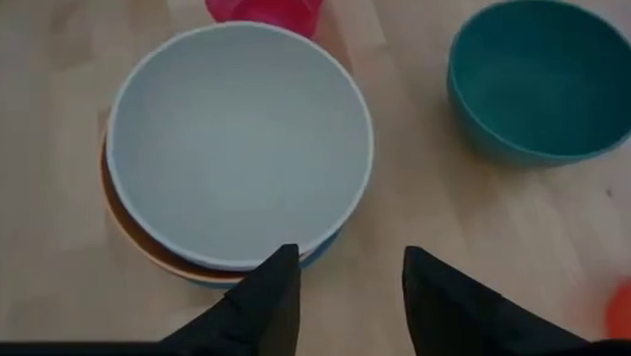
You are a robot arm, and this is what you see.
Camera distance of pixel column 573, row 233 (centimeters)? approx. 34.2 cm
Is it the case that pixel column 550, row 245 lies farther from the camera than pixel column 210, row 266? Return a boolean. true
Which is closest to the camera between pixel column 468, row 30 and pixel column 272, row 95? pixel column 272, row 95
What's the depth to pixel column 341, row 200 (centimeters)? approx. 23.1 cm
Please tell me the depth of pixel column 149, row 137 as seen from the camera. Give it in centimeters. approx. 24.0 cm
